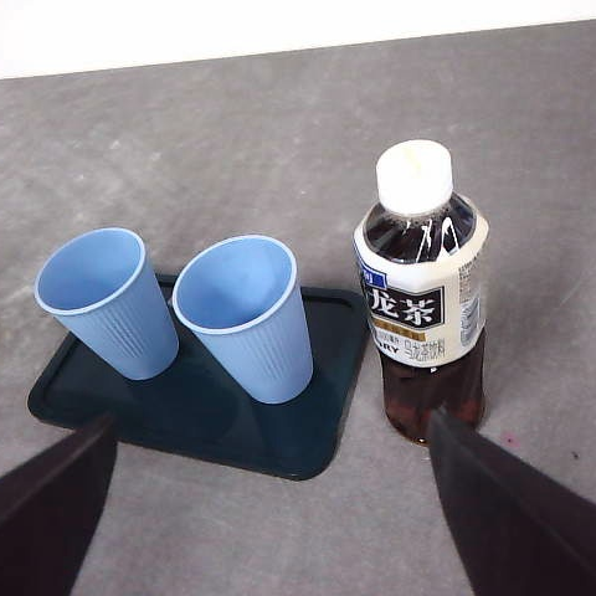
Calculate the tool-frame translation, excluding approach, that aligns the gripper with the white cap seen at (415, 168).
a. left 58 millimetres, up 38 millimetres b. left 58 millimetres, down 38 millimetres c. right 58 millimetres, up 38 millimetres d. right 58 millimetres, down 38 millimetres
c
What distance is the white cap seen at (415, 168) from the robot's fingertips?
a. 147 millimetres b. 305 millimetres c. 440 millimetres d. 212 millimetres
a
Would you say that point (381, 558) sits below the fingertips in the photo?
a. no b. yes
b
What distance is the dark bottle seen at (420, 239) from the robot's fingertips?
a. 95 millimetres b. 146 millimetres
b
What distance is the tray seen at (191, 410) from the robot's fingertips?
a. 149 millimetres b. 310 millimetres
b
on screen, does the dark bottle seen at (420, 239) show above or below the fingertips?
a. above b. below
a
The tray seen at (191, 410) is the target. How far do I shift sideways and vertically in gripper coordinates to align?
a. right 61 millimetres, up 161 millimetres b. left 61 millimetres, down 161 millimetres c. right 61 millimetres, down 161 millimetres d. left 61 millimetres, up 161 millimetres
b
